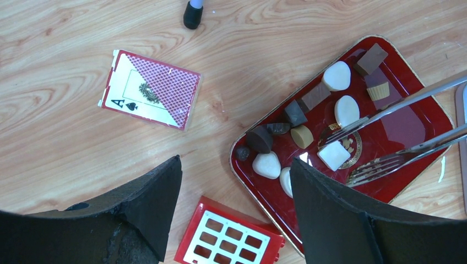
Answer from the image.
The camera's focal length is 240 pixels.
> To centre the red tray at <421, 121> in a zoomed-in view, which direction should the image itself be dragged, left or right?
left
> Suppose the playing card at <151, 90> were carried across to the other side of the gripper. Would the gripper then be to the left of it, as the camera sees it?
yes
